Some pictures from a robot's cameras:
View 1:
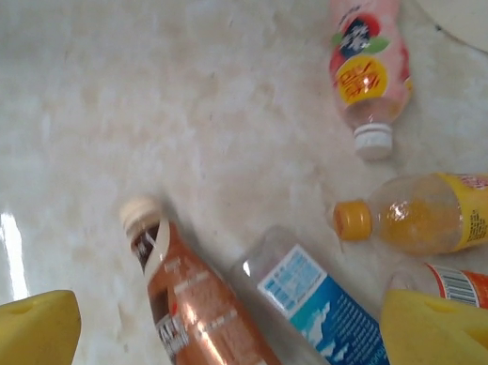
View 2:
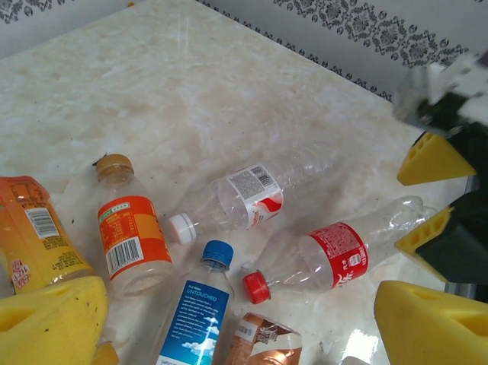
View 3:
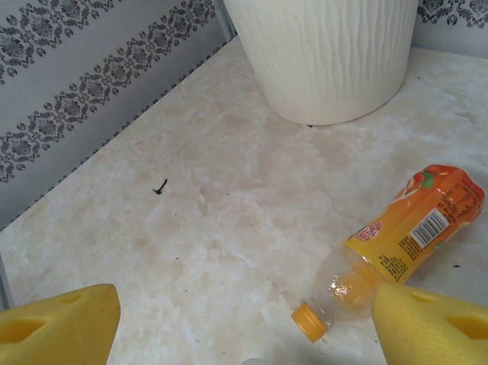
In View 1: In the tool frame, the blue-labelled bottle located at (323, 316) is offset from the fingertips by 5.8 centimetres to the right, 11.0 centimetres down and 9.7 centimetres forward.
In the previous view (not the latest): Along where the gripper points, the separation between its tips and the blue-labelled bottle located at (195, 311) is 10.9 centimetres.
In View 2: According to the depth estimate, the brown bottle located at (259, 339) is 24.2 centimetres from the camera.
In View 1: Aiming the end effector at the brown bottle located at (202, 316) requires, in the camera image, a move down.
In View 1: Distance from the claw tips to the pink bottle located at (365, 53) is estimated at 28.1 centimetres.
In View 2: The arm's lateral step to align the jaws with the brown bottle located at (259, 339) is 1.5 centimetres to the right.
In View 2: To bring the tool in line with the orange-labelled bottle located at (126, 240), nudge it left.
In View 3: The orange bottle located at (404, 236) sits 21.2 centimetres from the gripper's fingertips.
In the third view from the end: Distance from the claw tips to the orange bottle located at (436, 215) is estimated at 22.8 centimetres.
